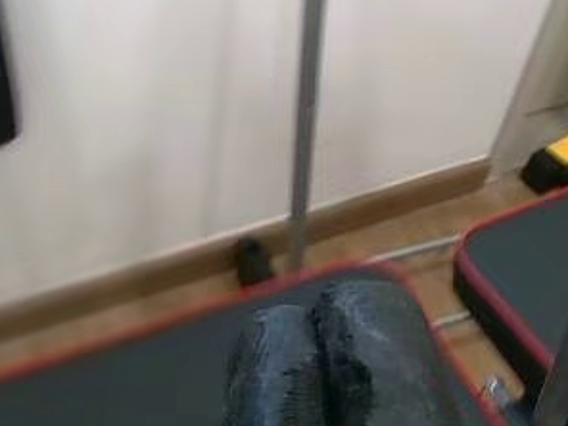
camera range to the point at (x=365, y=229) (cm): 120
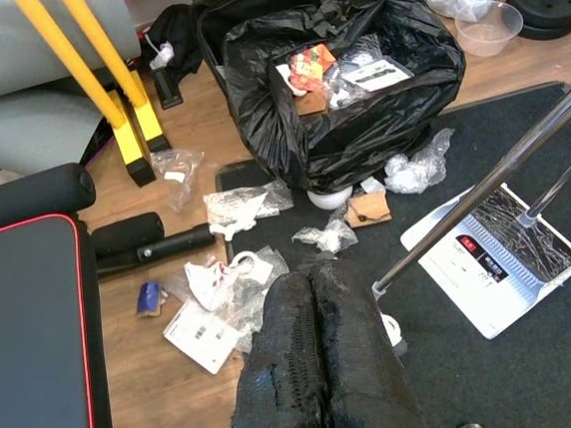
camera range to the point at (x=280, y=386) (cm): 6
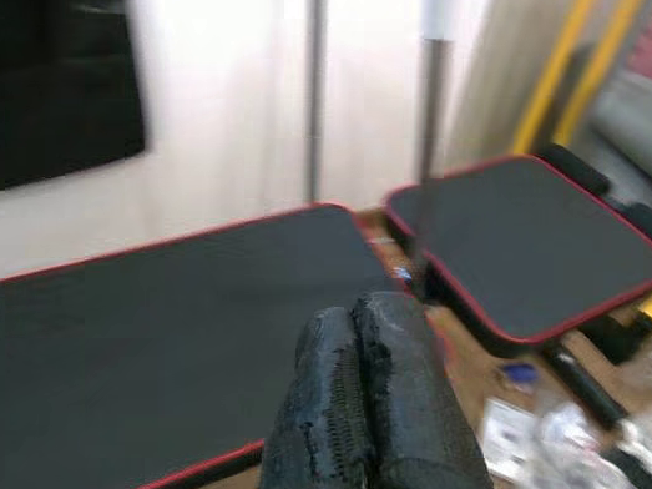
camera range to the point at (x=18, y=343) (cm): 48
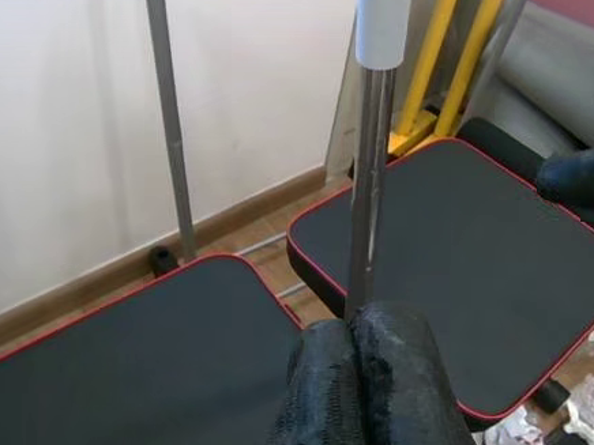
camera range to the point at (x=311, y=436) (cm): 7
